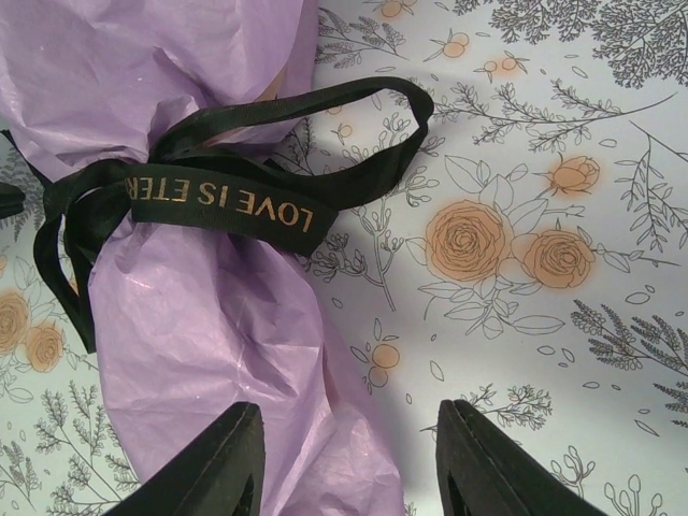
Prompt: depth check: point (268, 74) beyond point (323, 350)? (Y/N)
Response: Y

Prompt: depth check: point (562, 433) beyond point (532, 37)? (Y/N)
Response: N

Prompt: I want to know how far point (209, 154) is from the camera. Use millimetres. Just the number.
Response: 200

